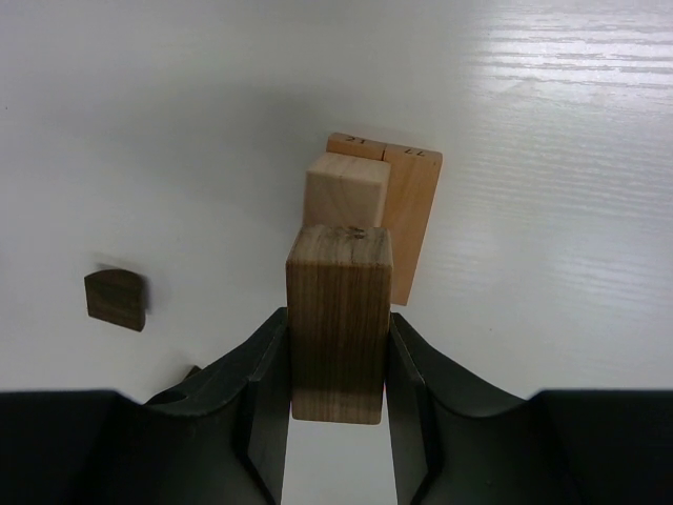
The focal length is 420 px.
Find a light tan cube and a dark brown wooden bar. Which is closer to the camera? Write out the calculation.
Light tan cube: pixel (346, 189), depth ≈ 15.1 cm
Dark brown wooden bar: pixel (339, 268), depth ≈ 11.0 cm
Comparison: 11.0 < 15.1
Closer: dark brown wooden bar
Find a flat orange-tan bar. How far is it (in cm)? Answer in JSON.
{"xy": [412, 216], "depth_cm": 18.4}
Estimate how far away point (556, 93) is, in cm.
16.1
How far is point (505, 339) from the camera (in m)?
0.218
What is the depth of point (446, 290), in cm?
21.2
